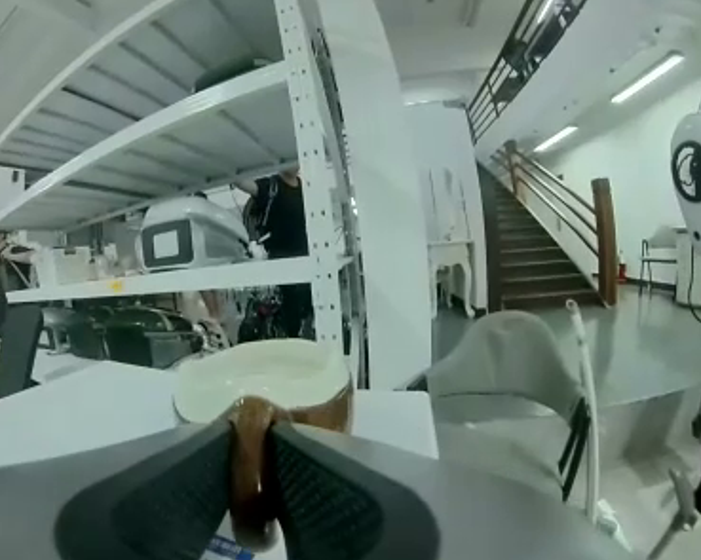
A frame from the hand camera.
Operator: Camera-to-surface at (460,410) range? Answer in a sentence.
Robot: The surface at (460,410) sits about 1017 mm away.
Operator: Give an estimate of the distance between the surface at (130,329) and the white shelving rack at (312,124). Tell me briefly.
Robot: 996 mm or so.
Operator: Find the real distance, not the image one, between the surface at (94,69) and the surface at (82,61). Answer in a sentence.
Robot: It's about 70 mm.
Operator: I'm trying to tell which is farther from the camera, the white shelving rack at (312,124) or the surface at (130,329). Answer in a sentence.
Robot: The surface at (130,329) is the more distant one.
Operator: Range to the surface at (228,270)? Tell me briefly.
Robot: Maybe 567 mm.
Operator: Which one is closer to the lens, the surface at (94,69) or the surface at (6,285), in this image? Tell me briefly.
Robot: Closer: the surface at (94,69)
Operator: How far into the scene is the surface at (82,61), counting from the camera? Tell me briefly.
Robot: 564 mm or so.
